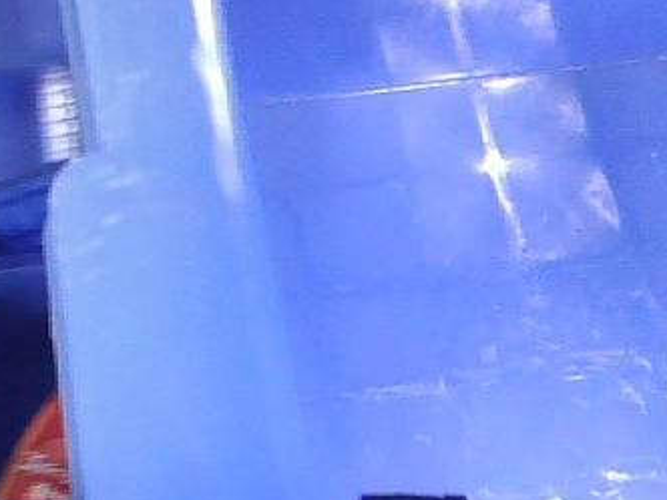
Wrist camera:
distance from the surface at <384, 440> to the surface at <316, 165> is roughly 3 inches
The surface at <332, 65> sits 12 inches from the camera.
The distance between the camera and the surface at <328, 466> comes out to 11 inches.
